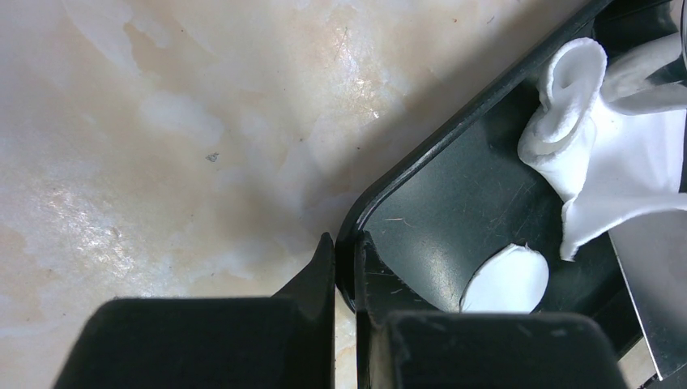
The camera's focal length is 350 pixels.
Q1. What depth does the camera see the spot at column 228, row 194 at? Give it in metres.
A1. about 0.131 metres

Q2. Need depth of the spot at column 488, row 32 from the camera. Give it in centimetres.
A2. about 15.0 centimetres

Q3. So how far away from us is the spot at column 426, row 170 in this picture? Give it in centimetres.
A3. about 16.0 centimetres

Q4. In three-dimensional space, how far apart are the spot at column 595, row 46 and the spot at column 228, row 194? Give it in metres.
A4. about 0.151 metres

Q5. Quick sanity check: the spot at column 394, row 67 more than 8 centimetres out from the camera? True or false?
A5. true

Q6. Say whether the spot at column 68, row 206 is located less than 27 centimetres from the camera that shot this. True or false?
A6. true

